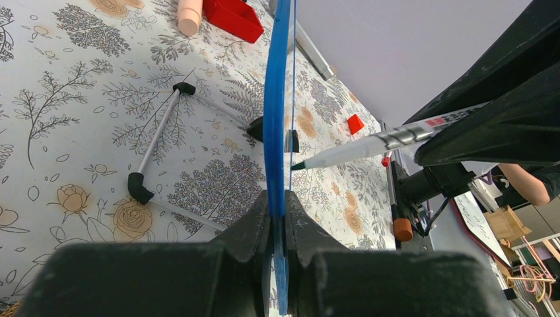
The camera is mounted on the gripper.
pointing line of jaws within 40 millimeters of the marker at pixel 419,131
no
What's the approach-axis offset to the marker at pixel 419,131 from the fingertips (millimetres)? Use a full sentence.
The remaining forward travel before the fingers are even with the marker at pixel 419,131 is 14 millimeters.
